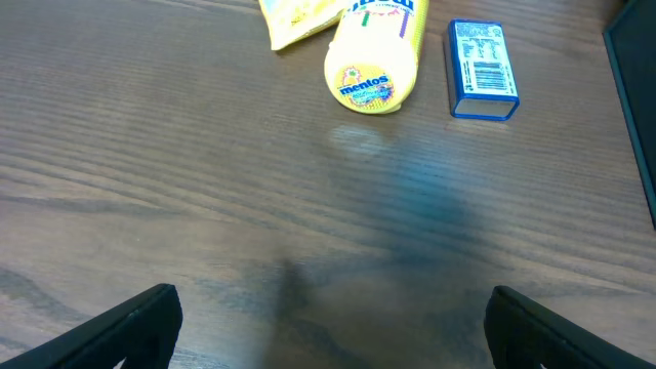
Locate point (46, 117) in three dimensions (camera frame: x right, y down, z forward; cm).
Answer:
(-19.6, -4.7, 22.6)

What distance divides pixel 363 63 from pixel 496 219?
4.66 inches

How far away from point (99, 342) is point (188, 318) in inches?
4.43

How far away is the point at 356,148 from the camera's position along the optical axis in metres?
0.22

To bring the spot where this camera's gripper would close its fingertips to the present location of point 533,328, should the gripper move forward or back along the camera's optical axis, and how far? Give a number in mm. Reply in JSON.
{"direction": "back", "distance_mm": 22}

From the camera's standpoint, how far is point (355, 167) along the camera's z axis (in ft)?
0.69

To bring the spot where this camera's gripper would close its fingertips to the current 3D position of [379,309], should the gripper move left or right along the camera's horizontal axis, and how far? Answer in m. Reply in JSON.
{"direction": "right", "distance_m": 0.026}

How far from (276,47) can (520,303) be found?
0.23 m

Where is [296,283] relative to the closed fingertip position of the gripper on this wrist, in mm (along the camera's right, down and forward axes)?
(-17, 18, 80)

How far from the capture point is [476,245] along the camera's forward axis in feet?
0.61

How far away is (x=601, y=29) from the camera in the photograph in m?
0.27

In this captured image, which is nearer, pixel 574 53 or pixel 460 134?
pixel 460 134

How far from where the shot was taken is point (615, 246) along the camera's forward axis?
186mm

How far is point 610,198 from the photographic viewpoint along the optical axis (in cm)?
20.0

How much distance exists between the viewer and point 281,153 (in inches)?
8.41

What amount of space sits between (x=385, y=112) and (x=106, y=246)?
0.603 ft

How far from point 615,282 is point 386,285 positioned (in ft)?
0.40

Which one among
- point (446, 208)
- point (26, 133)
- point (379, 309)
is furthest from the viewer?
point (26, 133)

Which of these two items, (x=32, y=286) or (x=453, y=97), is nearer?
(x=32, y=286)

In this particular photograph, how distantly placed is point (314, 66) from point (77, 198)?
0.586ft

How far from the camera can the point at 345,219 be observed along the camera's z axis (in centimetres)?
19.3

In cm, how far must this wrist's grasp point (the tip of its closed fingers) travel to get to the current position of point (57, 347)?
6.0

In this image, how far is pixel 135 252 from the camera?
0.18 metres

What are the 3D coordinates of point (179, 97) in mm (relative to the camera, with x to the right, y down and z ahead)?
(-107, -62, 235)

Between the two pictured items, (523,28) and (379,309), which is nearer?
(379,309)

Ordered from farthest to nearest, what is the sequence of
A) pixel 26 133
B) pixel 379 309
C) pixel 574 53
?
pixel 574 53, pixel 26 133, pixel 379 309

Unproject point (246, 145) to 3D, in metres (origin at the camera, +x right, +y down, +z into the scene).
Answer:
(-0.055, -0.026, 0.217)
